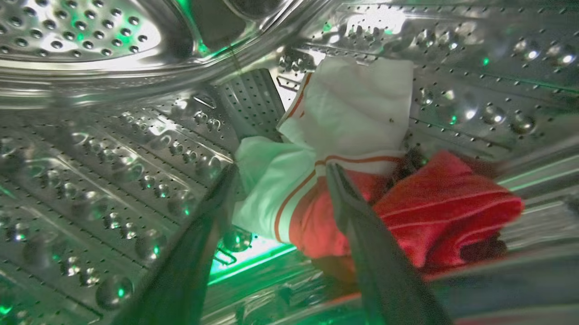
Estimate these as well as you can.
i need the depth for pixel (229, 40)
=> About 11.2 inches
What is the depth value of pixel (268, 30)?
=> About 11.0 inches
Any idea how far pixel (268, 30) is from pixel (229, 40)?
=> About 2.0 inches
